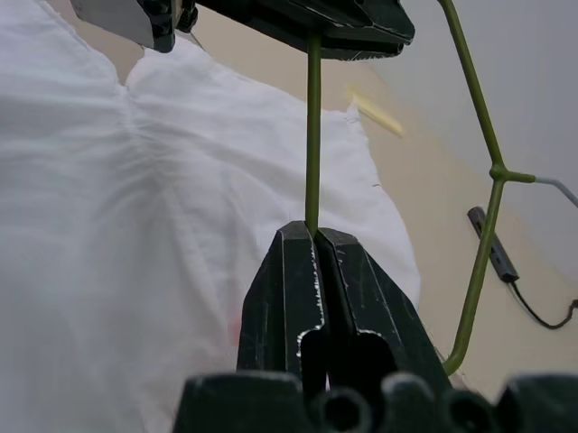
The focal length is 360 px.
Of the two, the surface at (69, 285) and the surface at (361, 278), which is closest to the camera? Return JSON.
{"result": "surface at (361, 278)"}
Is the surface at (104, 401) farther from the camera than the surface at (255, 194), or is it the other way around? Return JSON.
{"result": "surface at (255, 194)"}
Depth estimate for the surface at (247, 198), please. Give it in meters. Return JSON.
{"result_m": 0.275}
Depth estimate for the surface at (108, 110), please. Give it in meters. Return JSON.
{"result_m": 0.257}
